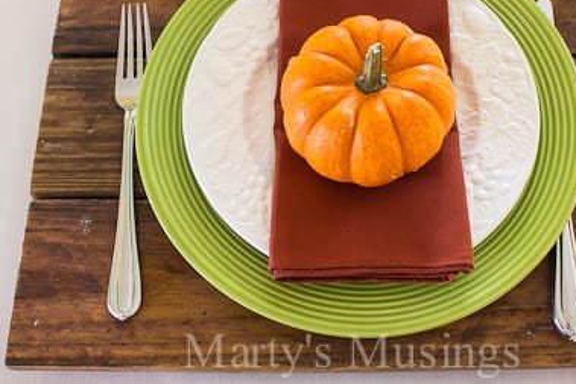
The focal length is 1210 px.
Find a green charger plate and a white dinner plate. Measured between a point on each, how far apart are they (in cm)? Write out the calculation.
Green charger plate: at (362, 299), depth ≈ 71.8 cm
White dinner plate: at (253, 91), depth ≈ 77.1 cm
Gap across the image ≈ 14.1 cm
Depth gap = 77.1 - 71.8 = 5.3 cm
Straight-line distance = √(gap across the image² + depth gap²) = √(14.1² + 5.3²) = 15.1 cm
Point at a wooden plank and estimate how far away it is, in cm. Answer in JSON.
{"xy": [256, 345], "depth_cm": 73.2}
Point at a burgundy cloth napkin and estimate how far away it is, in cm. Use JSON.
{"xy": [351, 211], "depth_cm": 72.0}
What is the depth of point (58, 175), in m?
0.786
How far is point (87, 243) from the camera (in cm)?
76.3
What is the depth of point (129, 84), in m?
0.807
